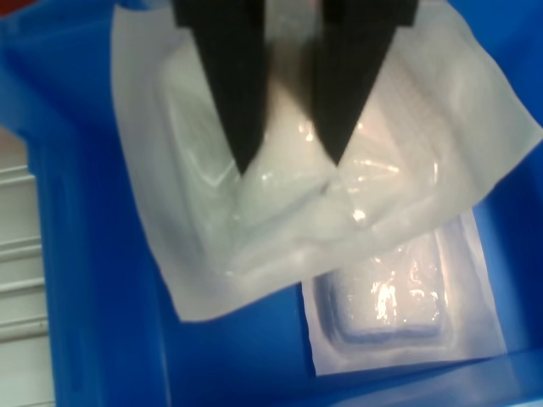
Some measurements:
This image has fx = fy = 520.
The direct distance between the blue box floor located at column 103, row 322 and point column 77, row 23 works out to 0.11 meters.
Point column 83, row 212 and point column 103, row 96 are 0.05 meters apart.
From where the picture was taken, point column 41, row 229 is about 0.20 meters away.
The distance from the camera to point column 48, row 103 is 0.20 meters.
Point column 41, row 229 lies at a distance from point column 509, row 350 of about 0.21 meters.
